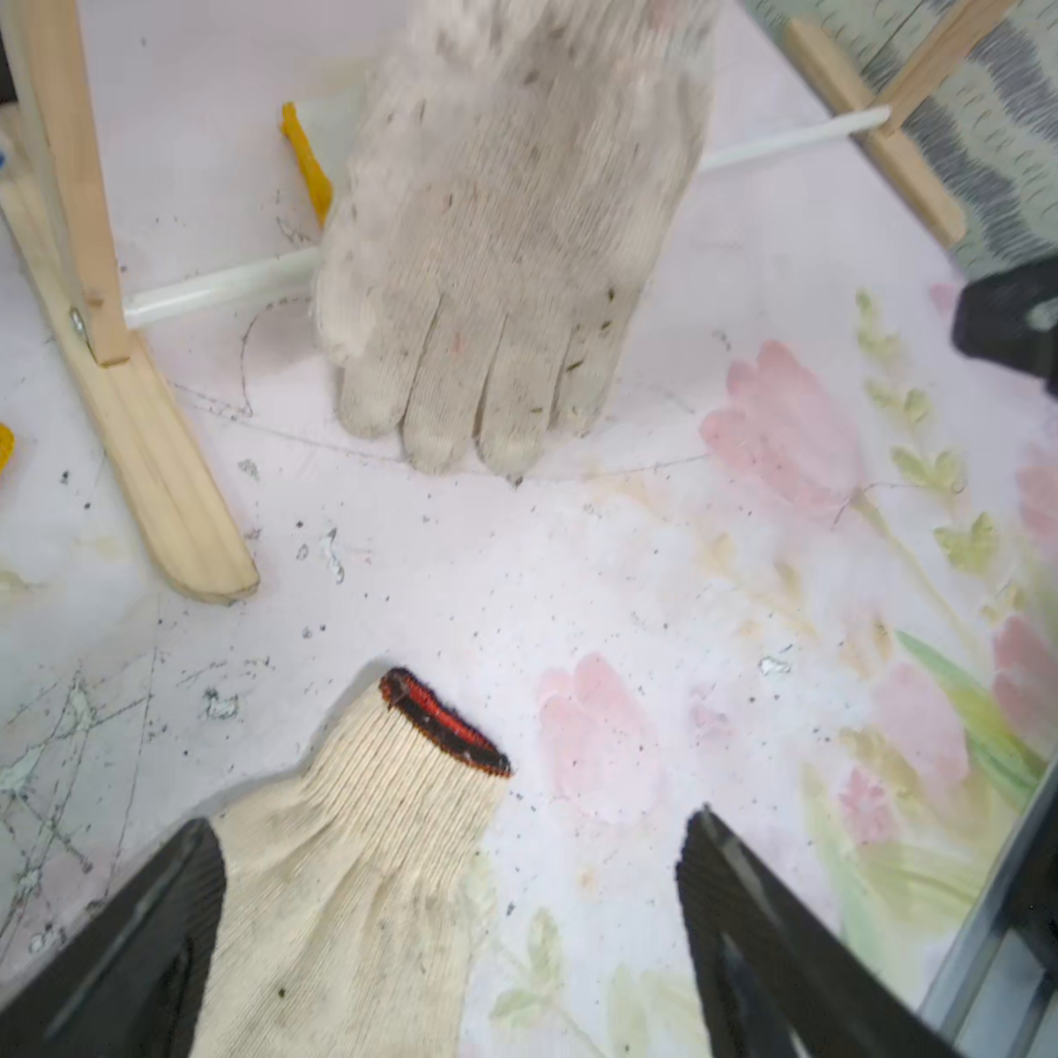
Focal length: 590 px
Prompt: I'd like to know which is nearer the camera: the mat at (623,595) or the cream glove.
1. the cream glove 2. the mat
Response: 1

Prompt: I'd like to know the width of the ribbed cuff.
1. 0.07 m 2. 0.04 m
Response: 1

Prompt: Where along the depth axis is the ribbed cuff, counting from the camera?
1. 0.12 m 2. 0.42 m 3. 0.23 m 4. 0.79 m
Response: 3

